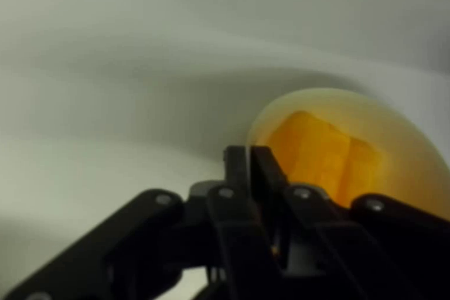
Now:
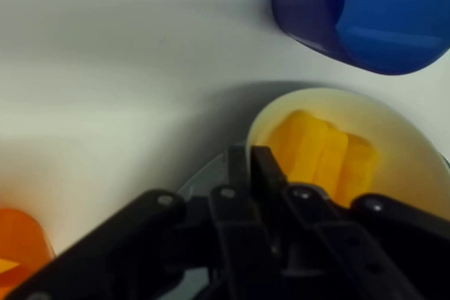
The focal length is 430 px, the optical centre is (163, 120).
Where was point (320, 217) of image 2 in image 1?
on the gripper
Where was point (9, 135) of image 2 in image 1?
out of view
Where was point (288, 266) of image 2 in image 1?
on the gripper
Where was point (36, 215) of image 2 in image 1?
out of view
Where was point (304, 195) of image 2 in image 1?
on the gripper
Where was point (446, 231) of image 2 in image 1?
on the gripper
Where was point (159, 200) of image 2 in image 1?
on the gripper
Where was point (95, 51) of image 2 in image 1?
hidden
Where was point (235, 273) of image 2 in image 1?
on the gripper
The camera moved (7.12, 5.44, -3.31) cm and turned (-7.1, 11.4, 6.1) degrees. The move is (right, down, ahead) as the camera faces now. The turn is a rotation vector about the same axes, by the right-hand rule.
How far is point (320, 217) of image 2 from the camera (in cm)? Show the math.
Match in image 1: it moves with the camera, so can't triangulate
Depth by eye ≈ 11.4 cm
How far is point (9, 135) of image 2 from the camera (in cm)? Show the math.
Match in image 1: out of view, so can't triangulate
Depth by eye ≈ 24.8 cm
